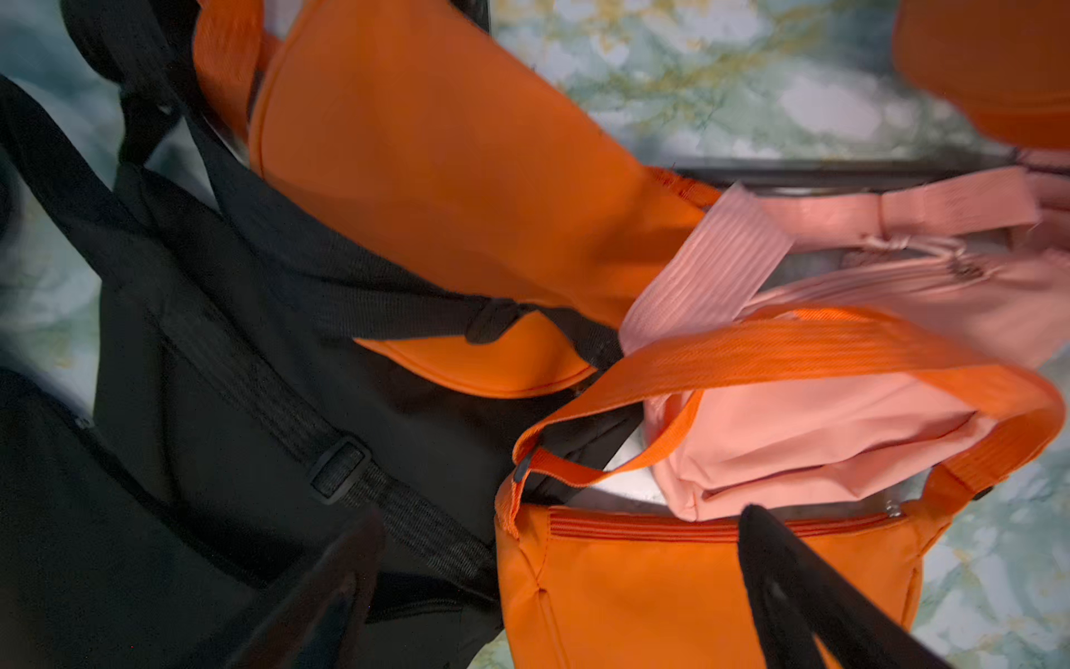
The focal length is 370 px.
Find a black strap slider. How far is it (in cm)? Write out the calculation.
Pixel: (343, 463)
Edges: (321, 455), (354, 482)
Span in the image = √((354 - 321)² + (482 - 455)²) = 43 px
Physical span ≈ 2.4 cm
Depth = focal length × physical span / span in the image = 370 × 2.4 / 43 = 20.7 cm
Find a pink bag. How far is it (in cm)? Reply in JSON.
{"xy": [826, 440], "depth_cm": 26.3}
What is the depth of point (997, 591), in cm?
31.7
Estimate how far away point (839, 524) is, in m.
0.276
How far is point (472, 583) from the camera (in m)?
0.224
